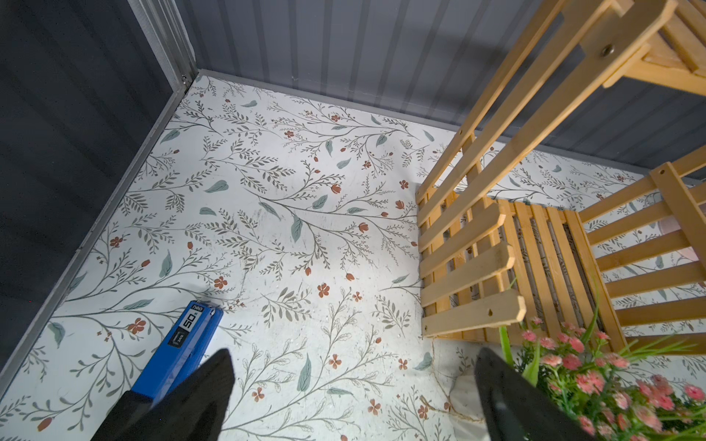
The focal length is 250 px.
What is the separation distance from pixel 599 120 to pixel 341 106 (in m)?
0.517

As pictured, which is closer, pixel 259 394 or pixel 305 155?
pixel 259 394

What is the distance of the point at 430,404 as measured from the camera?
28.7 cm

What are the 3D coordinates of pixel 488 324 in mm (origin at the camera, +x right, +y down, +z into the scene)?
(111, 80, 201)

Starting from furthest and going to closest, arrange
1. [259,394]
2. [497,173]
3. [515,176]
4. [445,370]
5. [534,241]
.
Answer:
[515,176] > [534,241] > [445,370] > [259,394] > [497,173]

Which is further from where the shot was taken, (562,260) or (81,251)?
(562,260)

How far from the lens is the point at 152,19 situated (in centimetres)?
39.0

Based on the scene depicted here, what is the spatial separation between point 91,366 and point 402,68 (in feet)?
1.870

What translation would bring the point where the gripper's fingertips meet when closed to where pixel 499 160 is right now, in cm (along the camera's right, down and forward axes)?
(12.7, -9.9, 12.0)

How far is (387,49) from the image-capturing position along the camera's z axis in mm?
424

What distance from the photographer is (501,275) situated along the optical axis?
0.655 feet

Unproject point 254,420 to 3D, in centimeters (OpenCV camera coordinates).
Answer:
(-10.2, 19.6, 25.6)

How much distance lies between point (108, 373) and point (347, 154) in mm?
391

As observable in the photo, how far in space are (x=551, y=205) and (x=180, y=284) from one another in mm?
604

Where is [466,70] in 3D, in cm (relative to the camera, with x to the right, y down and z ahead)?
(20.1, -24.9, 43.9)

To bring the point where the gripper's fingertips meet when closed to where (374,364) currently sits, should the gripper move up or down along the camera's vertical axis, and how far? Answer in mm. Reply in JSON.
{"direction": "down", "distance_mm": 112}

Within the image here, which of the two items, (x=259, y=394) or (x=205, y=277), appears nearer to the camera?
(x=259, y=394)

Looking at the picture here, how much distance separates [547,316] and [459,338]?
0.139 metres

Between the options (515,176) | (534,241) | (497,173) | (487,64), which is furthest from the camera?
(515,176)

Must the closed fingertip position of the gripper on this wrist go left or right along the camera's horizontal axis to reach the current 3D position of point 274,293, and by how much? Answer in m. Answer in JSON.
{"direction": "left", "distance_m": 0.099}

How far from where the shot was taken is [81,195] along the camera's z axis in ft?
1.087

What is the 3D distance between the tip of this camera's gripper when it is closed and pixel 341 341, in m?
0.224

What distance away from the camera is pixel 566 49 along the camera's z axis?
6.48 inches

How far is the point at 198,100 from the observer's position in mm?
421

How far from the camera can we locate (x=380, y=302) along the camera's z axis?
0.328 m

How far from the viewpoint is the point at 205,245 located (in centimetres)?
32.2

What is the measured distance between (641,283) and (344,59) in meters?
0.545
